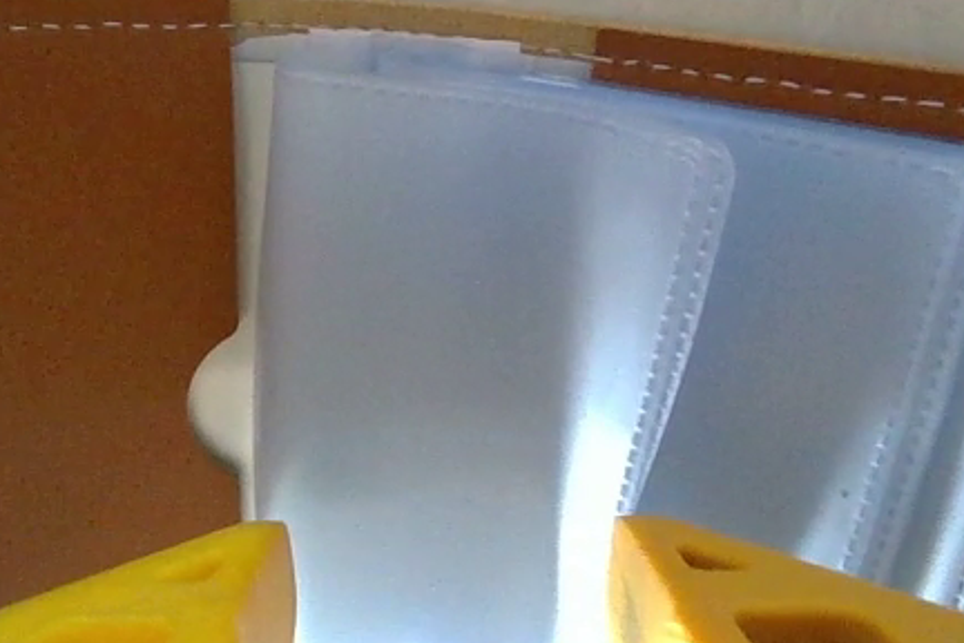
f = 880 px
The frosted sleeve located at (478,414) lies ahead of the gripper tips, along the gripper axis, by 11 mm.
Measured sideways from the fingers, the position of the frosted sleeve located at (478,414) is 3 mm right.
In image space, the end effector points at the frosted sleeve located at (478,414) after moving up.
